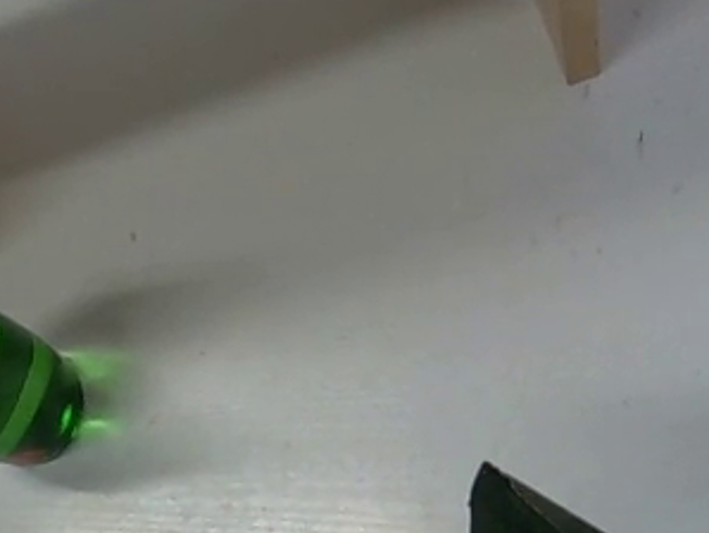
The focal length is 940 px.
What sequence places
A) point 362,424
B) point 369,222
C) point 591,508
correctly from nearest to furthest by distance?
point 591,508
point 362,424
point 369,222

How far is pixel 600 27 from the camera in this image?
1.561 feet

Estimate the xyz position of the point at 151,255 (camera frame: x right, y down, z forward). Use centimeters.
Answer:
(-10.8, -0.6, 49.3)

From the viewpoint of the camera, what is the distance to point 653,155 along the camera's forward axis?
442mm

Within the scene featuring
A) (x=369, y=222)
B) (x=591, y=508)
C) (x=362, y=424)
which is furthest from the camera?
(x=369, y=222)

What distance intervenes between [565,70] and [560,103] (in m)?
0.01

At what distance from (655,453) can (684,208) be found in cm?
10.9

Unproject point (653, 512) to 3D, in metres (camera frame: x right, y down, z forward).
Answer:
(0.118, 0.098, 0.379)

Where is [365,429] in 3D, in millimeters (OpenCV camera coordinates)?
(4, 74, 424)

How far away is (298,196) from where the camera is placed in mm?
484

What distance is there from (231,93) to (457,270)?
16.9 centimetres

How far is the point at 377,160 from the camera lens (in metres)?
0.48

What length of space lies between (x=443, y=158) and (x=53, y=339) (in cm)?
22.4

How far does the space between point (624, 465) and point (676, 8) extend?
0.22 meters

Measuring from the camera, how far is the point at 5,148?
1.815 feet

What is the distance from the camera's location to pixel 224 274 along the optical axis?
0.48m

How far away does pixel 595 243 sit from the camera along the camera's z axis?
43.2 cm

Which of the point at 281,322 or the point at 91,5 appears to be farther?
the point at 91,5

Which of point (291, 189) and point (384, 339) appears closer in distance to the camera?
point (384, 339)

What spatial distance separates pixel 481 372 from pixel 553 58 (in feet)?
0.53

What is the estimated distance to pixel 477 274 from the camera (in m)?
0.44

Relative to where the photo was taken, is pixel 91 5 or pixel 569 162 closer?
pixel 569 162

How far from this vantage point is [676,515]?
0.38 meters
